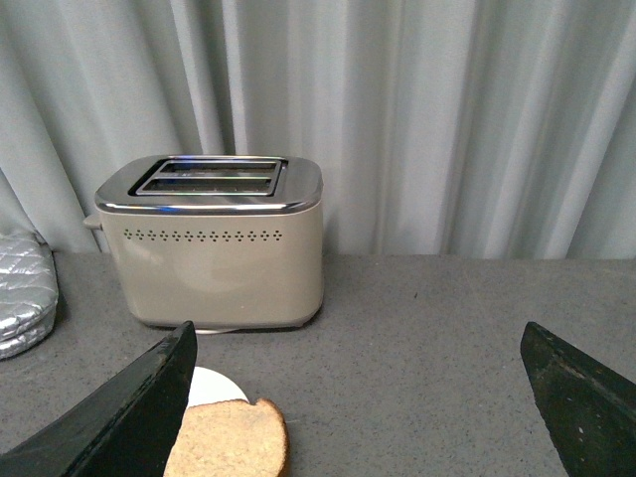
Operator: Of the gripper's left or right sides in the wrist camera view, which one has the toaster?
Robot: left
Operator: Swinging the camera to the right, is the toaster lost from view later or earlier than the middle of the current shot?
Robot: earlier
